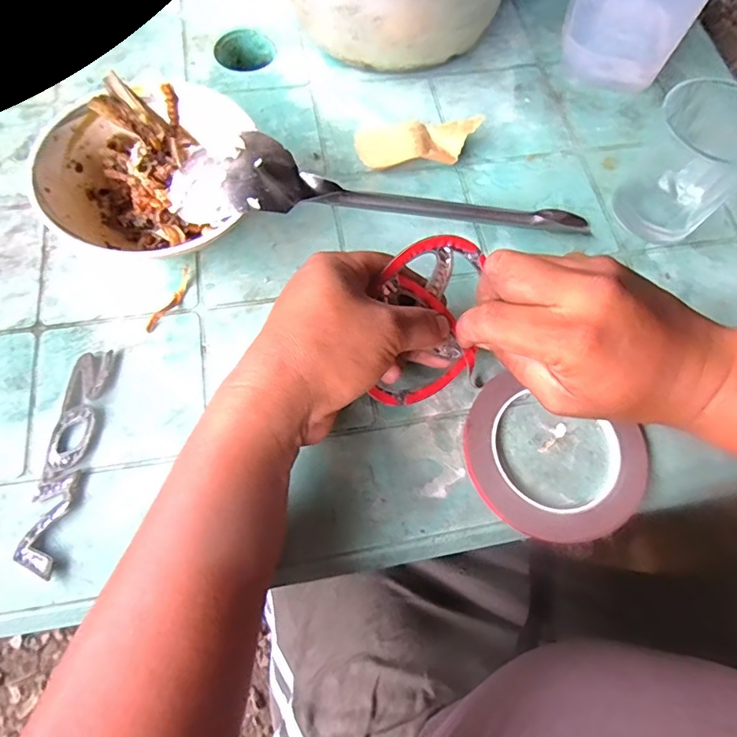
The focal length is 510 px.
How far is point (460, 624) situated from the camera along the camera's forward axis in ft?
1.55

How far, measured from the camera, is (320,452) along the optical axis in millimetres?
320

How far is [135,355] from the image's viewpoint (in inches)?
13.28

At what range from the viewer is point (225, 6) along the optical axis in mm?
479

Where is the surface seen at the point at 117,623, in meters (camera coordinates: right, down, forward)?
(-0.105, 0.107, 0.213)

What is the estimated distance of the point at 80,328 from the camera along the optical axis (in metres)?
0.35

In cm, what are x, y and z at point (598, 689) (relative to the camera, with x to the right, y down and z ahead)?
(13.3, 18.6, 29.3)

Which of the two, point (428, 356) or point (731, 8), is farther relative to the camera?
point (731, 8)

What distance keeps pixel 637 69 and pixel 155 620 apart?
54.7 cm

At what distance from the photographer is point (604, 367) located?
0.26 m

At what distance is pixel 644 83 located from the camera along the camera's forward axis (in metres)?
0.45

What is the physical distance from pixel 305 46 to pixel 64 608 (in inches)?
18.69

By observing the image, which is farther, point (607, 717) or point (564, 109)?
point (564, 109)

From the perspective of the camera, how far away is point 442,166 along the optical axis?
0.41 metres

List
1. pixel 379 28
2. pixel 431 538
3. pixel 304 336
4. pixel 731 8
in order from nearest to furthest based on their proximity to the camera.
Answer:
pixel 304 336 → pixel 431 538 → pixel 379 28 → pixel 731 8

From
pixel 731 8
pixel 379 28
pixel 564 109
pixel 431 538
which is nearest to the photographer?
pixel 431 538

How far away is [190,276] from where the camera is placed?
366 millimetres

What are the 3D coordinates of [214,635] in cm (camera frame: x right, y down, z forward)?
(-6.6, 11.4, 21.6)

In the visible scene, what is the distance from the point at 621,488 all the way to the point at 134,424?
1.006ft

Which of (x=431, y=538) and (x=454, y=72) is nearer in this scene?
(x=431, y=538)

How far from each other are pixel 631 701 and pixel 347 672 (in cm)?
23.6

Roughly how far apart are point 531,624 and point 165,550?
1.329 feet

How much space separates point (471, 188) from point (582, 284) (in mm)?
186
